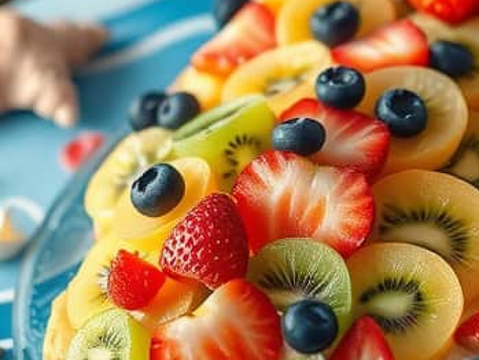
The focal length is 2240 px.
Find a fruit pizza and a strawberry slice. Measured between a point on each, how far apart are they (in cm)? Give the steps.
Fruit pizza: at (361, 217), depth: about 79.7 cm
Strawberry slice: at (304, 202), depth: about 80.1 cm
Difference across the image: about 2.1 cm
Depth difference = 80.1 - 79.7 = 0.4 cm
Total distance = sqrt(difference across the image^2 + depth difference^2) = sqrt(2.1^2 + 0.4^2) = 2.1 cm
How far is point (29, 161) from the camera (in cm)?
96.5
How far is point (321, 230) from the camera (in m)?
0.80
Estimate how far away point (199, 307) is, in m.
0.79
